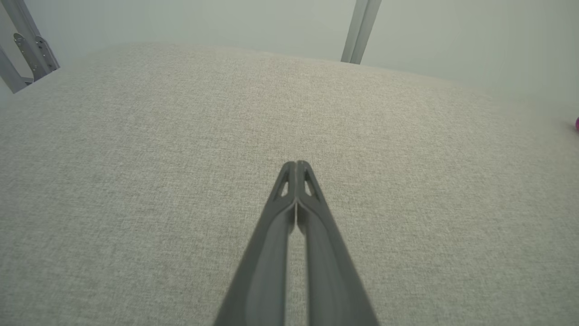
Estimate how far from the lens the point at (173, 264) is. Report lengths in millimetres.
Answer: 131 millimetres
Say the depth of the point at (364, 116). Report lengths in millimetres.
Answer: 260 millimetres
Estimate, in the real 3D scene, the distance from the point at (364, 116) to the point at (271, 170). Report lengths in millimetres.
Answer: 140 millimetres
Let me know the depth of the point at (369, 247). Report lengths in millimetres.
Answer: 153 millimetres
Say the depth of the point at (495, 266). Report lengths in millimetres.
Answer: 153 millimetres
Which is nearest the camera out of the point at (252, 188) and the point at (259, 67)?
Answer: the point at (252, 188)
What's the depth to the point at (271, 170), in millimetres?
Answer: 186 millimetres
